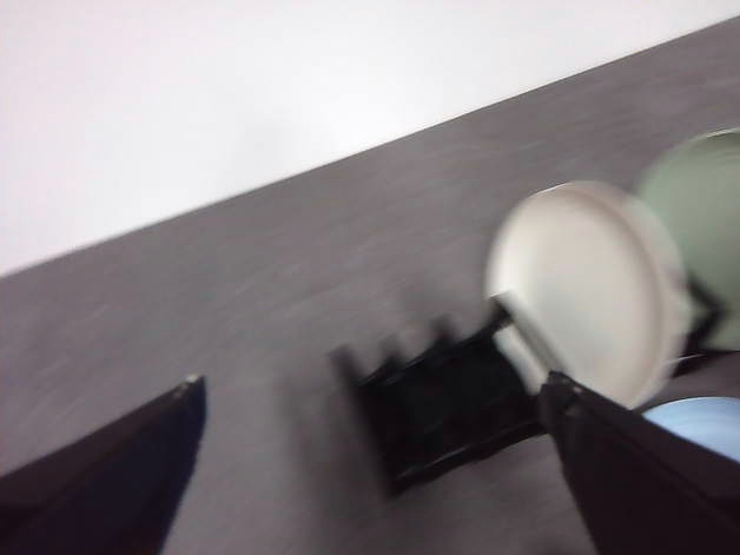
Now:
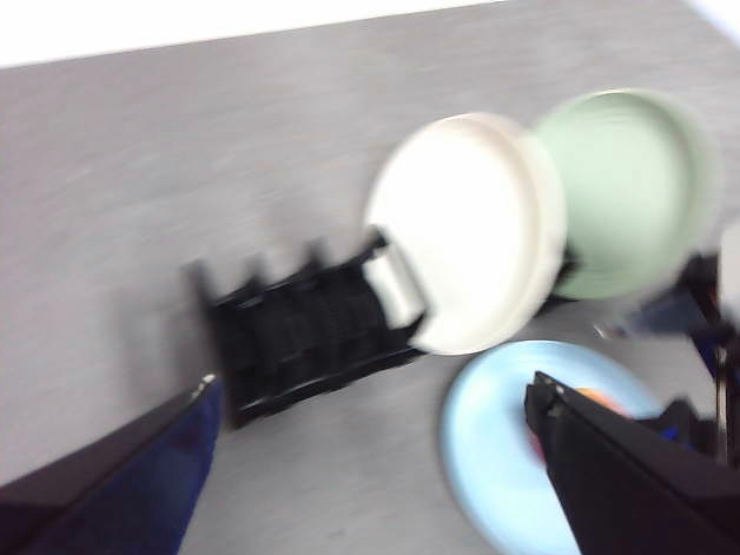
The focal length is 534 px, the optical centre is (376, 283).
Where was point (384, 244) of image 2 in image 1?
[507, 314]
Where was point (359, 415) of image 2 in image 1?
[508, 481]
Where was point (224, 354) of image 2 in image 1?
[374, 427]
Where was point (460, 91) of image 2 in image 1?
[564, 159]
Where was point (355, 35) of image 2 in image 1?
[457, 131]
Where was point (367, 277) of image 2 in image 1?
[498, 347]
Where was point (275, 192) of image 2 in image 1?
[402, 279]
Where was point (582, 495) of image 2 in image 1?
on the gripper
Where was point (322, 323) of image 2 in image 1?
[459, 393]
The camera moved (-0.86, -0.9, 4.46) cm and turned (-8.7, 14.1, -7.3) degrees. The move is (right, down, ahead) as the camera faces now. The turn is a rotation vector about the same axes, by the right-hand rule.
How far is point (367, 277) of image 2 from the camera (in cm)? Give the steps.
Match in image 1: (498, 347)
Lens distortion: small
Corrected for the turn = (498, 347) rotated by (8.7, -14.1, 7.3) degrees = (361, 271)
Parallax in x = 361 - 367 = -6 px, too small to triangulate
Depth ≈ 51.2 cm
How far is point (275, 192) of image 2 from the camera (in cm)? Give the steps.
Match in image 1: (402, 279)
Lens distortion: small
Corrected for the turn = (402, 279) rotated by (8.7, -14.1, 7.3) degrees = (274, 191)
Parallax in x = 274 - 275 = -1 px, too small to triangulate
Depth ≈ 59.3 cm
